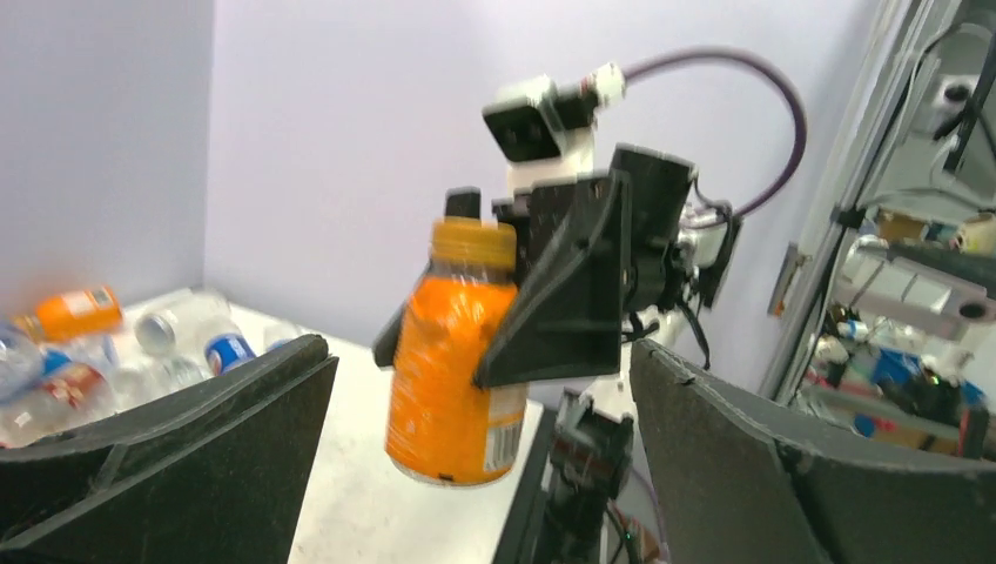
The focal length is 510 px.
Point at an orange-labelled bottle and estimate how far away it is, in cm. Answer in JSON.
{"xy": [455, 422], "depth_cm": 21.3}
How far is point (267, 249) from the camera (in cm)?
94.5
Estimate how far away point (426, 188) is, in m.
0.842
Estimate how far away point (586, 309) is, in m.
0.246
